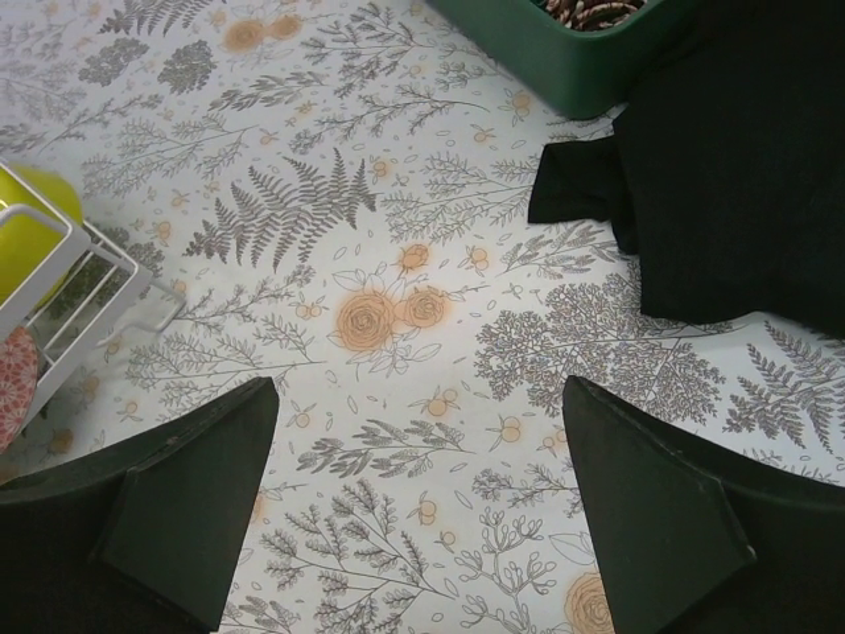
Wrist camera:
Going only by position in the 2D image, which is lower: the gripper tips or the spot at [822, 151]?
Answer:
In the 2D image, the gripper tips appear lower than the spot at [822, 151].
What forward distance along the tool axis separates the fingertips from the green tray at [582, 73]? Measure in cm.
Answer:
I'd say 25 centimetres.
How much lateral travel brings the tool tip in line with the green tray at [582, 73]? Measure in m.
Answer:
My estimate is 0.10 metres to the right.
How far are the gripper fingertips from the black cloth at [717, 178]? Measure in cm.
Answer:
Roughly 24 centimetres.
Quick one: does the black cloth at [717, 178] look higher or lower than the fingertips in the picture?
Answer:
In the picture, the black cloth at [717, 178] appears higher than the fingertips.
